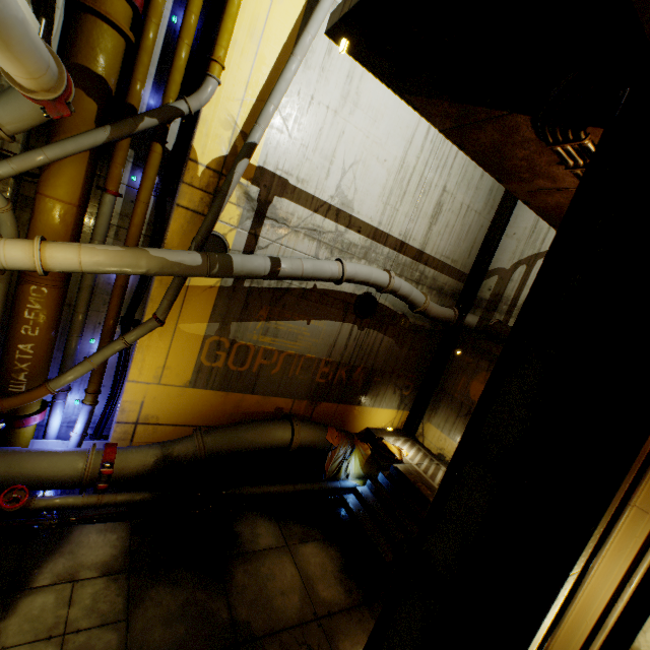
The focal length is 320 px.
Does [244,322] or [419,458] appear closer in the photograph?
[244,322]

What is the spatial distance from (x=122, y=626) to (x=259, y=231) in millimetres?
7341

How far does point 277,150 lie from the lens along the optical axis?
23.9 ft

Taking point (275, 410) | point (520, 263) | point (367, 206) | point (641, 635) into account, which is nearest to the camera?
point (641, 635)

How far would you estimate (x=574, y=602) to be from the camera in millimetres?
5430

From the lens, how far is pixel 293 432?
27.7ft

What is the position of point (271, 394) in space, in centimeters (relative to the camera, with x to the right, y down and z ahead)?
(-151, 197, 921)

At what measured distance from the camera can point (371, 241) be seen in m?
9.18

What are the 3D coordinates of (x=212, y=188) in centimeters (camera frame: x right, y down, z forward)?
(-239, -291, 693)

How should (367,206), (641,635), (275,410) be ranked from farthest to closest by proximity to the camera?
1. (275,410)
2. (367,206)
3. (641,635)

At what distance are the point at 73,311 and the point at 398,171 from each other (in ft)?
27.7

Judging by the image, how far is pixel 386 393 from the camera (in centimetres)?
1142

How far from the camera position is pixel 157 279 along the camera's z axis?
698 cm

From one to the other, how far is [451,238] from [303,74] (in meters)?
6.35

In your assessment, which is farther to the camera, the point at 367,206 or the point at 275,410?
the point at 275,410

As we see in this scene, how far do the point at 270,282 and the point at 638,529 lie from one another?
8.22 metres

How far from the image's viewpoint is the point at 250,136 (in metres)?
6.53

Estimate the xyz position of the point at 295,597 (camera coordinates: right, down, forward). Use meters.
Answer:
(-0.55, 5.03, 6.00)

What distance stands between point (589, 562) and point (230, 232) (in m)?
9.27

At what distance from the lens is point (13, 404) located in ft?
19.4

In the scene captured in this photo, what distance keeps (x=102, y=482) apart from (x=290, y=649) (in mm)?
4425

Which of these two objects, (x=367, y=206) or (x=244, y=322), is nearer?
(x=244, y=322)

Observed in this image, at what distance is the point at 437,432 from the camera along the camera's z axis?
1141 cm
